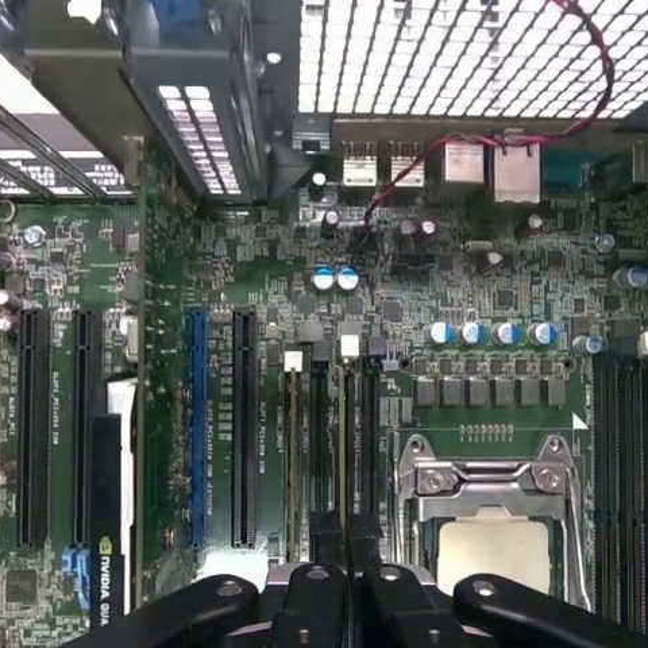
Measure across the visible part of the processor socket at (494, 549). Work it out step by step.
True size ~ 4.3 cm
Edges: (438, 551), (548, 549)
Size in pixels = sqrt((548 - 438)**2 + (551 - 549)**2) = 110 px
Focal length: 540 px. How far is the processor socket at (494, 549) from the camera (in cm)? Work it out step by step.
Distance from the camera = focal length * true size / size in pixels = 540 * 4.3 / 110 = 21.1 cm
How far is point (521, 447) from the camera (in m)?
0.213
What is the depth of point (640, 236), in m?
0.219
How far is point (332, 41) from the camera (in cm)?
13.4
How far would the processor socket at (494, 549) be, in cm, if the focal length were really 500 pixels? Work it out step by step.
Distance from the camera = focal length * true size / size in pixels = 500 * 4.3 / 110 = 19.5 cm
